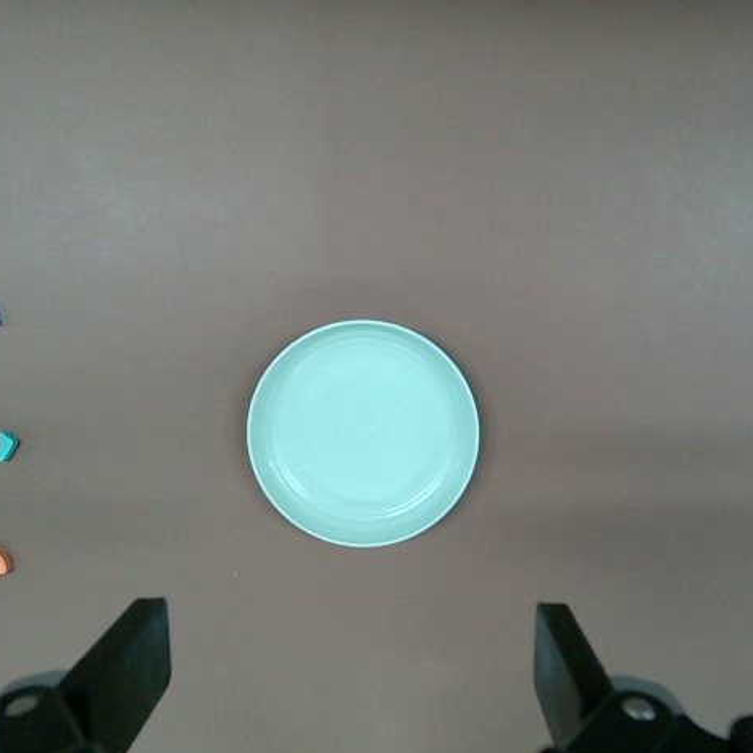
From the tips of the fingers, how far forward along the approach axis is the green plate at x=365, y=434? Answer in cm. 39.2 centimetres
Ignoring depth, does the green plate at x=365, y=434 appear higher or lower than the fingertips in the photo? higher
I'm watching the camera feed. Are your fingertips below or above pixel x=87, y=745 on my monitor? above
